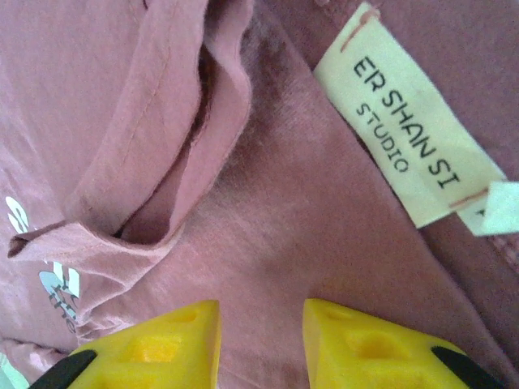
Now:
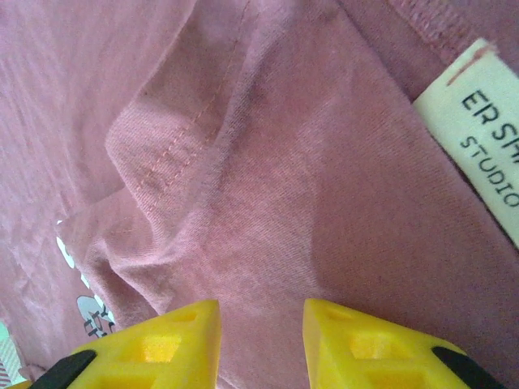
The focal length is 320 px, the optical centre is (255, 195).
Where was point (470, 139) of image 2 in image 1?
moved
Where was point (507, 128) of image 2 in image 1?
moved
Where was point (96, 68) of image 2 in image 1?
out of view
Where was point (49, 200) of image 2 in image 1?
out of view
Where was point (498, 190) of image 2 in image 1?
moved
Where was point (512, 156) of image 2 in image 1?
moved
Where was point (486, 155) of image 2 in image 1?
moved
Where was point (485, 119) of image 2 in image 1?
moved
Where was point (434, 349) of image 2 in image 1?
on the gripper
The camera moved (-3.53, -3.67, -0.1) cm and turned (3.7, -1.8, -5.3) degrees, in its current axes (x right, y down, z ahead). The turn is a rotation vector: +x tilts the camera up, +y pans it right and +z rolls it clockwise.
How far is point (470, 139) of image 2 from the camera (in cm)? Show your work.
Match in image 1: it moved, so can't triangulate
Estimated depth: about 6.4 cm
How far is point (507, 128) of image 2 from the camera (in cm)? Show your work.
Match in image 1: it moved, so can't triangulate
Estimated depth: about 6.0 cm
